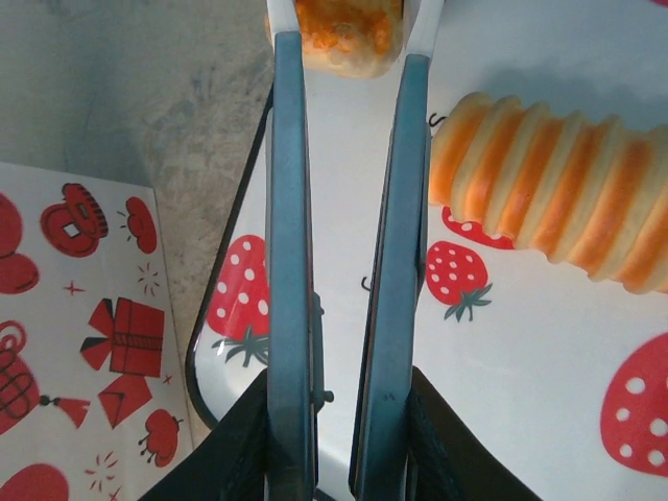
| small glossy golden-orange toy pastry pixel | (344, 21) |
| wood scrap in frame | no |
